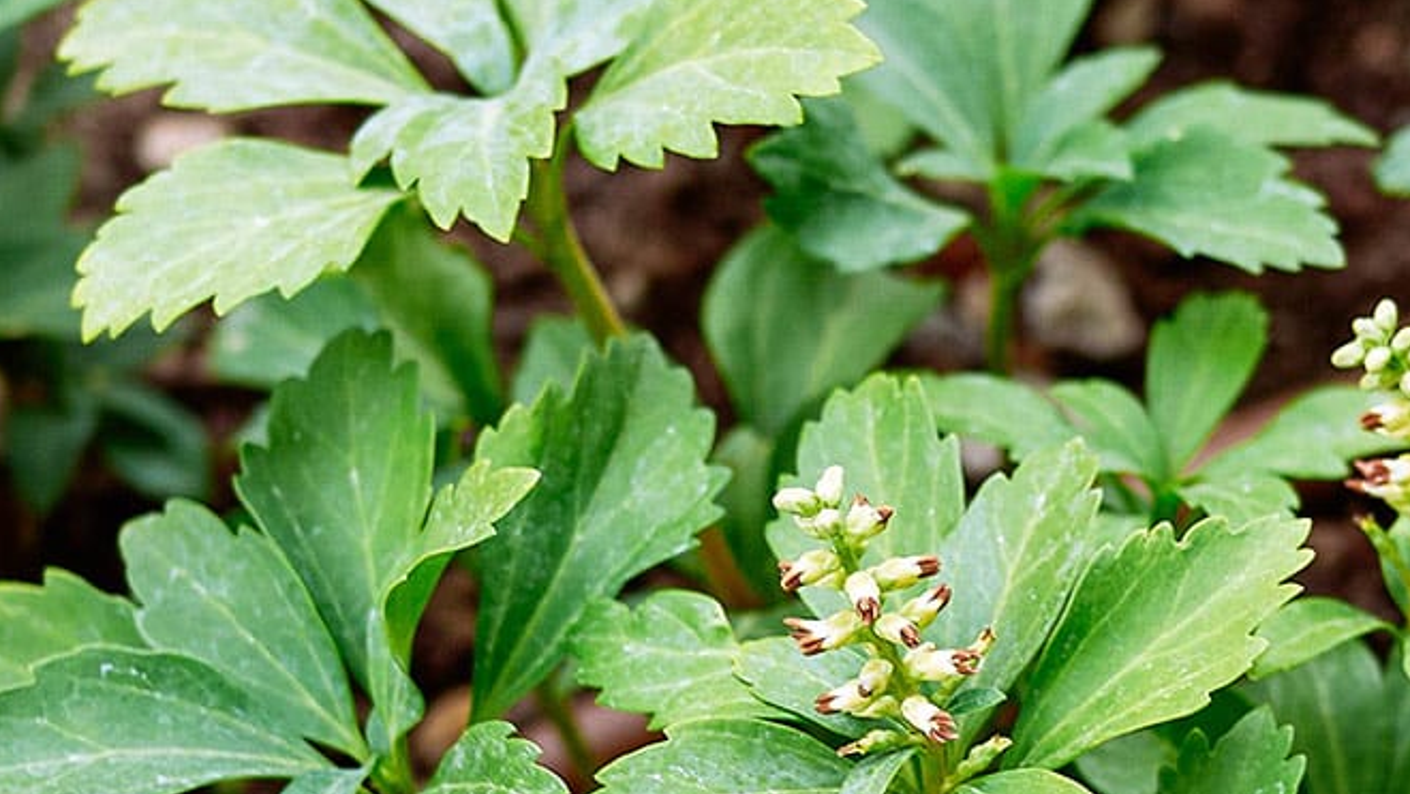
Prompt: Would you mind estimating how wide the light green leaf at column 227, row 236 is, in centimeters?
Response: The estimated width of the light green leaf at column 227, row 236 is 2.6 centimeters.

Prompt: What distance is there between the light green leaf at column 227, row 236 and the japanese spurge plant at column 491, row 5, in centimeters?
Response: The japanese spurge plant at column 491, row 5 lies at a distance from the light green leaf at column 227, row 236 of about 6.5 centimeters.

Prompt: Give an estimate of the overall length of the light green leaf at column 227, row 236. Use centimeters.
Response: Judging from the image, the light green leaf at column 227, row 236 is about 5.3 centimeters long.

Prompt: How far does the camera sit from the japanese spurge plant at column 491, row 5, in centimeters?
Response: The z-distance from the camera to the japanese spurge plant at column 491, row 5 is 59.8 centimeters.

